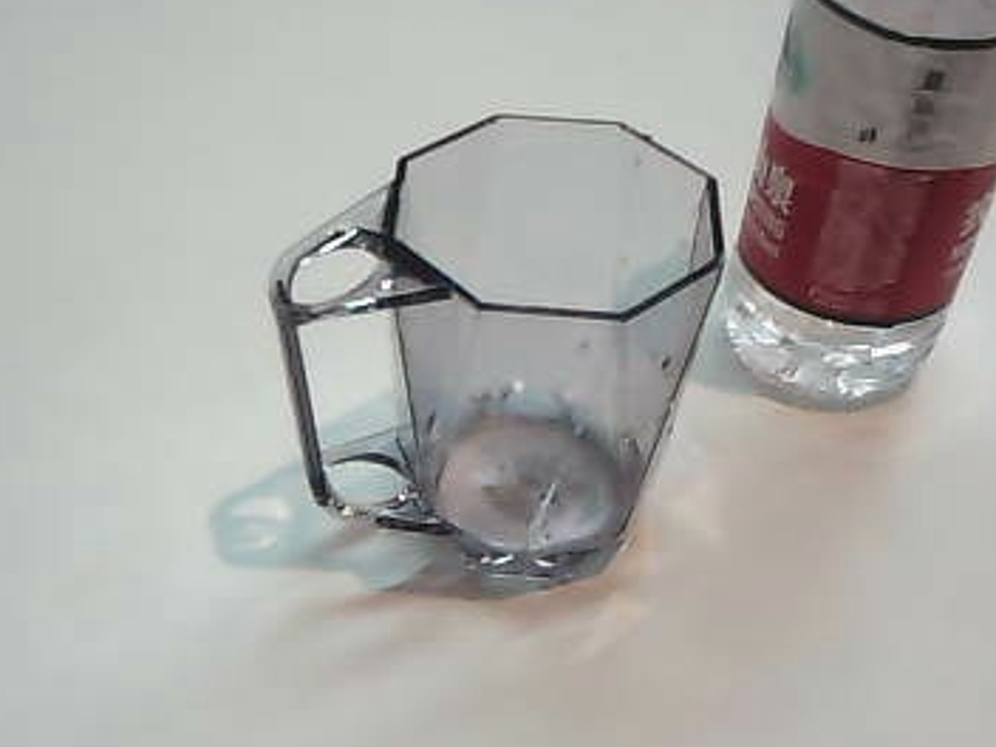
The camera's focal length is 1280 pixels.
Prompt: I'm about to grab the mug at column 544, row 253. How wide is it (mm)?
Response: Around 99 millimetres

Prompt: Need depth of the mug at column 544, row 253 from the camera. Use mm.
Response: Around 340 millimetres

